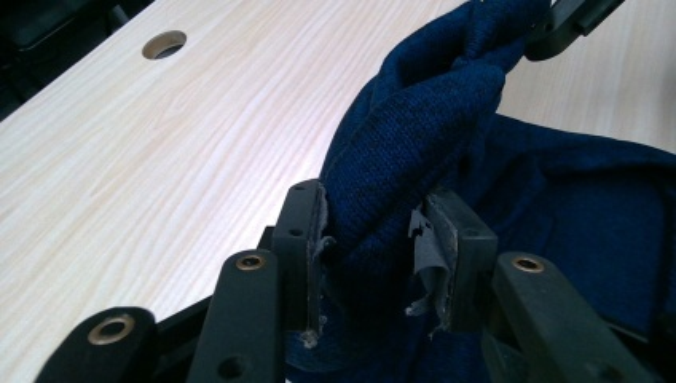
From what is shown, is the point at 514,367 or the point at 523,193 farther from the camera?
the point at 523,193

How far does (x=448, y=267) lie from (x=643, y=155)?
19.3cm

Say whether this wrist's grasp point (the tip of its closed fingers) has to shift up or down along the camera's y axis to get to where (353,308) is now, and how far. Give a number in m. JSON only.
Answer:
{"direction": "down", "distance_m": 0.027}

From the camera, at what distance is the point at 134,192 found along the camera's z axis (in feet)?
0.855

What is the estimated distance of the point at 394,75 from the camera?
131 mm

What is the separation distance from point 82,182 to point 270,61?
191 millimetres

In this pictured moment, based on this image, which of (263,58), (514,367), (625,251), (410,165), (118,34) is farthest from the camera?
(118,34)

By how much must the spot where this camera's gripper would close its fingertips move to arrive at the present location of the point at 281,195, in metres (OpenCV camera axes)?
(-0.049, -0.003, 0.128)

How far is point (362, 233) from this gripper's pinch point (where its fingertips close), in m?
0.021

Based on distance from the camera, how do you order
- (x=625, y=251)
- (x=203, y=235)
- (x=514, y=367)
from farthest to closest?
(x=203, y=235), (x=625, y=251), (x=514, y=367)

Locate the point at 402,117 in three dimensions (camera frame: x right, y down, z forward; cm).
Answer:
(1.7, -1.8, 8.6)

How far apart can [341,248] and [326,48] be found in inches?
10.91

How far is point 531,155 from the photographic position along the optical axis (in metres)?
0.217

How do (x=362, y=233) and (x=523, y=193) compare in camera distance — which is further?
(x=523, y=193)

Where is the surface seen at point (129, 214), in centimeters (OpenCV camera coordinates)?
(-15.0, 1.7, 25.0)

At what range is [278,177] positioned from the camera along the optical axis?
0.249m

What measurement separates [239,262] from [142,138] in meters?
0.274

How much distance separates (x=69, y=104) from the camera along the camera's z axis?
1.103 feet

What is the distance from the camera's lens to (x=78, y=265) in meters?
0.231

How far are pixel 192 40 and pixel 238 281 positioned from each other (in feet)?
1.244

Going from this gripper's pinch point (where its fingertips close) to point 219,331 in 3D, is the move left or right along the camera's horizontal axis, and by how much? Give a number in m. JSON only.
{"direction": "left", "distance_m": 0.029}

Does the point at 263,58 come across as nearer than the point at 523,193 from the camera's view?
No

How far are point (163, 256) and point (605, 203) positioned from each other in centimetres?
27.4

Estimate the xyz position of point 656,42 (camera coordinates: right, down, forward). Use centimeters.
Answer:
(25.1, -11.7, 27.0)

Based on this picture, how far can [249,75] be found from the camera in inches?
12.59

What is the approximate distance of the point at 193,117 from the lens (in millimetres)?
299

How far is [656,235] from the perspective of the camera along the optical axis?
7.29 inches
